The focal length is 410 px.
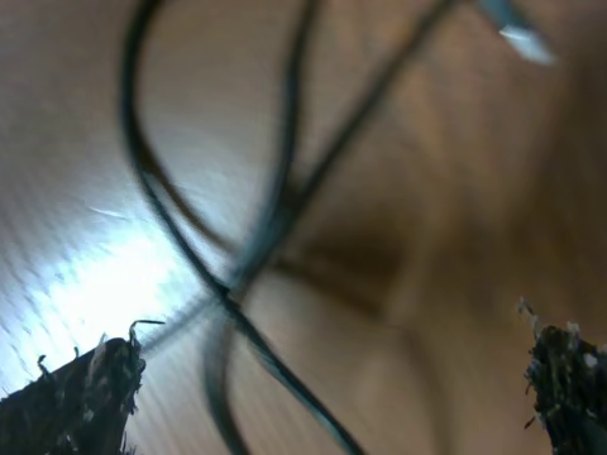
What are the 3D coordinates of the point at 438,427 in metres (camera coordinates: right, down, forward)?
(0.054, 0.080, 0.161)

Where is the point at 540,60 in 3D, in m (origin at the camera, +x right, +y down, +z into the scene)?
(0.083, -0.059, 0.139)

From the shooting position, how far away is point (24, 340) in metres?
0.165

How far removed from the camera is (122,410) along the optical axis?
3.68 inches

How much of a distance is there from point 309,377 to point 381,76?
0.116 meters

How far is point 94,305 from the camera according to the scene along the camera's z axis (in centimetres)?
16.1

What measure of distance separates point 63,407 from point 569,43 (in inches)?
6.99

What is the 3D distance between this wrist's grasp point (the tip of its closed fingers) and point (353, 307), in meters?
0.063

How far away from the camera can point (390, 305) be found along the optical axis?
0.508ft

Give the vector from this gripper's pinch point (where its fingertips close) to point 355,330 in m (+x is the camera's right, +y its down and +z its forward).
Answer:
(0.016, 0.005, 0.062)

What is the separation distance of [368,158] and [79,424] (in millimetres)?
113

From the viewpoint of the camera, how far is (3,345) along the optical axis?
16.5 cm

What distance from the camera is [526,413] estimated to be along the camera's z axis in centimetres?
15.9

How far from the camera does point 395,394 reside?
160mm

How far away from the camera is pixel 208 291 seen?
6.21 inches

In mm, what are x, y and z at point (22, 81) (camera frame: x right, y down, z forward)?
(-100, -52, 149)

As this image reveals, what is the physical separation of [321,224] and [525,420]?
11.4 centimetres

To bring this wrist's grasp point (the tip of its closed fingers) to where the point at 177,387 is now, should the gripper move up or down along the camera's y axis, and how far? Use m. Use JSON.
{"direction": "down", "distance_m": 0.029}

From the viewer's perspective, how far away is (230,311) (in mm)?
159

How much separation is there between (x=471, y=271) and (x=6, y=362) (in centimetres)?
18.4

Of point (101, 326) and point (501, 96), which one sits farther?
point (101, 326)

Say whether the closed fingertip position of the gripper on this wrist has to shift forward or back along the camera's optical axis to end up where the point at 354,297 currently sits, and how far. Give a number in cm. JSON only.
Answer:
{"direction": "forward", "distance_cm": 6.0}

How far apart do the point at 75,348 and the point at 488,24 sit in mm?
195
